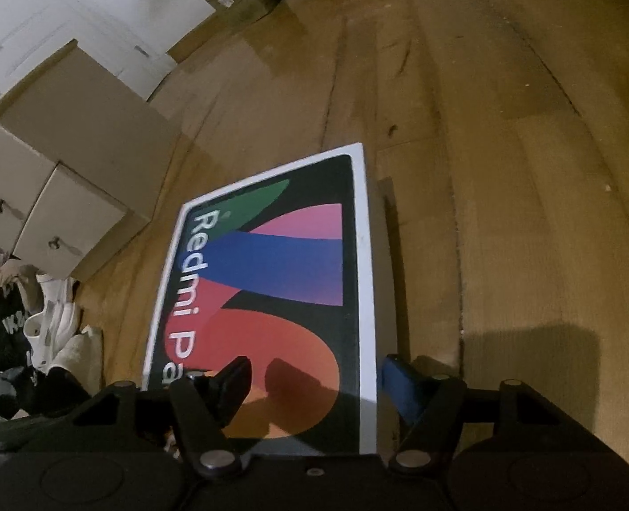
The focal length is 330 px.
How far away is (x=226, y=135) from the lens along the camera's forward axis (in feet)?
1.762

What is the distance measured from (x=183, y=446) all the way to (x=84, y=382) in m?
0.492

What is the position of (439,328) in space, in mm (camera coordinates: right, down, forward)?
(79, 45, 197)

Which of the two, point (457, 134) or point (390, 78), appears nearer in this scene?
point (457, 134)

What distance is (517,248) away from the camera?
0.192 metres

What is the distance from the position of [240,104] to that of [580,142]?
0.562m

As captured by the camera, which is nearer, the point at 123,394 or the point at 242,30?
the point at 123,394

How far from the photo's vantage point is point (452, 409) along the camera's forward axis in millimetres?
72

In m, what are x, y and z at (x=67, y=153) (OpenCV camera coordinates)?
(-0.407, -0.181, 0.422)

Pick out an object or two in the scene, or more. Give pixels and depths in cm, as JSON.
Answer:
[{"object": "pale drawer cabinet", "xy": [54, 179], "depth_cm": 41.1}]

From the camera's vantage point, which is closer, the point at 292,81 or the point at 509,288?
the point at 509,288

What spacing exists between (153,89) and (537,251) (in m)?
1.933

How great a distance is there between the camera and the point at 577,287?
15.6 cm

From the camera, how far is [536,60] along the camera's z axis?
25.4cm

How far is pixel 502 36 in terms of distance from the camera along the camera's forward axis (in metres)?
0.299

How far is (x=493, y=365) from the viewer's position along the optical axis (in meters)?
0.168

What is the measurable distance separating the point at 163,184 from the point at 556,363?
670 millimetres

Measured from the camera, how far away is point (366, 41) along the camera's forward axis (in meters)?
0.456
